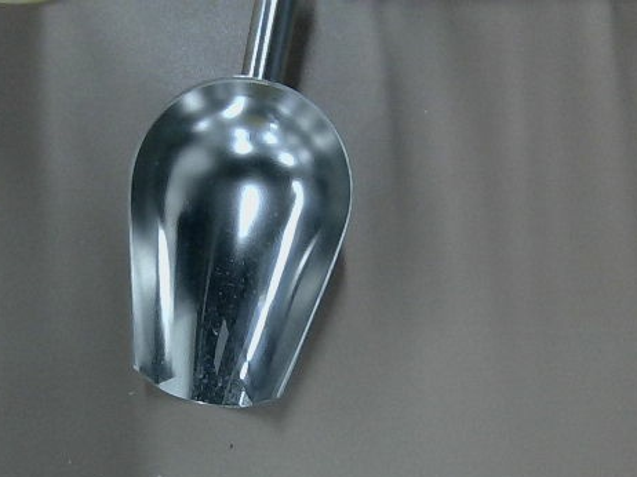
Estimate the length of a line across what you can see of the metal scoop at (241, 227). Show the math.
True span ≈ 14.5 cm
Opposite edges: (241, 76), (241, 406)
Span in pixels = 406 - 76 = 330 px
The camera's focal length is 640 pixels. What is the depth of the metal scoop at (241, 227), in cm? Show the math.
Depth = focal length * true span / span in pixels = 640 * 14.5 / 330 = 28.1 cm
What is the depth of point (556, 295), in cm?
32.3
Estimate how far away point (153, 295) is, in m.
0.287
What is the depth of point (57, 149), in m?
0.314
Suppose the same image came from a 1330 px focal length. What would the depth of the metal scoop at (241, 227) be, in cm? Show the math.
Depth = focal length * true span / span in pixels = 1330 * 14.5 / 330 = 58.4 cm
